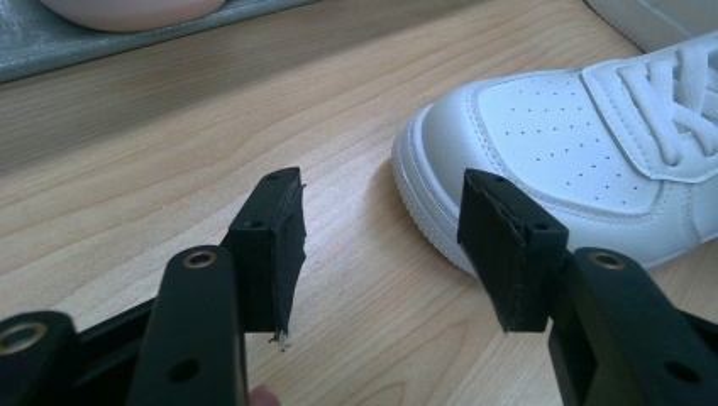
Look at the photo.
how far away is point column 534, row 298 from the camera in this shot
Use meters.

about 0.079 meters

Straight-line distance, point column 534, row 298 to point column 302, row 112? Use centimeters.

about 14.8 centimeters

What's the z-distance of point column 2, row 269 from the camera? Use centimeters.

about 12.5 centimeters

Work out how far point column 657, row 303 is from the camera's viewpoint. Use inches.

about 2.4 inches

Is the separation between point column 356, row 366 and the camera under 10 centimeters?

no

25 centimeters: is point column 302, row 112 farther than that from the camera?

no

